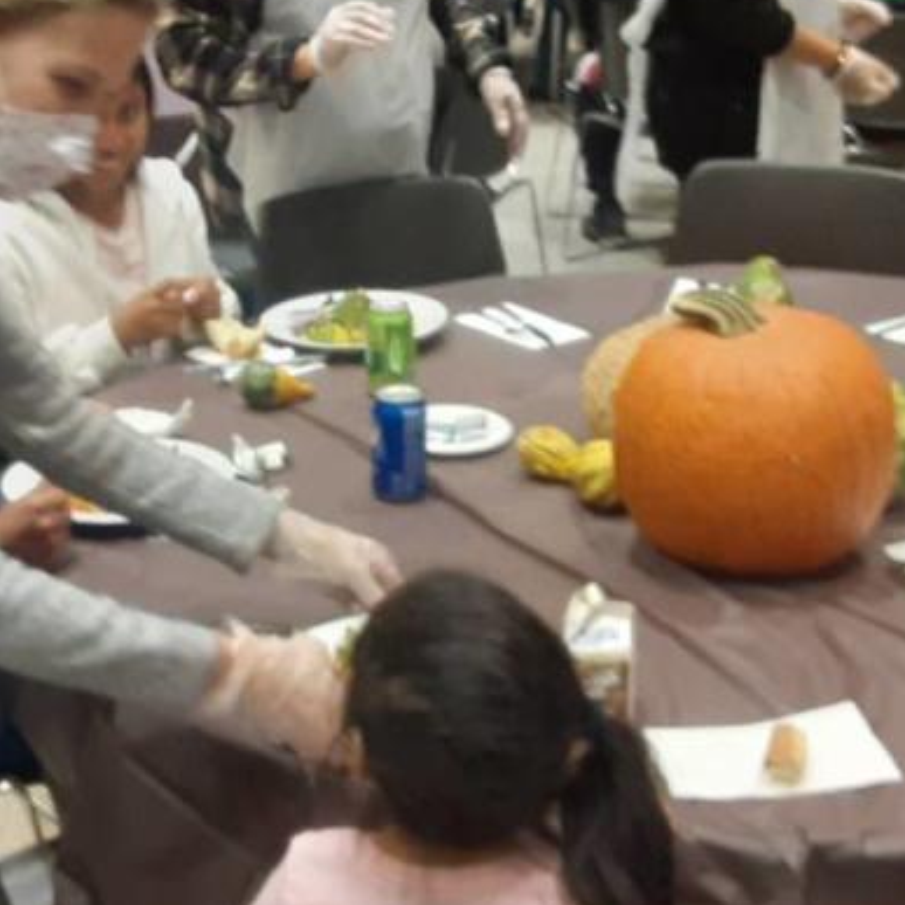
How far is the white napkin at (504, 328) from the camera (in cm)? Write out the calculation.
Edge pixels: (457, 314), (544, 349)
Physical span ≈ 14.0 cm
Apparent span = √((544 − 457)² + (349 − 314)²) = 94 px
Focal length ≈ 1780 px
Distance = focal length × physical span / apparent span = 1780 × 14.0 / 94 = 265.1 cm
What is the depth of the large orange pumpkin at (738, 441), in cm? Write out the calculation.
Edge pixels: (611, 441), (898, 441)
Physical span ≈ 29.5 cm
Apparent span = 898 − 611 = 287 px
Distance = focal length × physical span / apparent span = 1780 × 29.5 / 287 = 183.0 cm
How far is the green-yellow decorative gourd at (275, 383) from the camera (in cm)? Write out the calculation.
Edge pixels: (237, 387), (313, 387)
Physical span ≈ 10.3 cm
Apparent span = 313 − 237 = 76 px
Distance = focal length × physical span / apparent span = 1780 × 10.3 / 76 = 241.2 cm
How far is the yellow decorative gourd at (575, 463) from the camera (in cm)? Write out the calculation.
Edge pixels: (517, 455), (616, 479)
Physical span ≈ 12.1 cm
Apparent span = √((616 − 517)² + (479 − 455)²) = 102 px
Distance = focal length × physical span / apparent span = 1780 × 12.1 / 102 = 211.2 cm
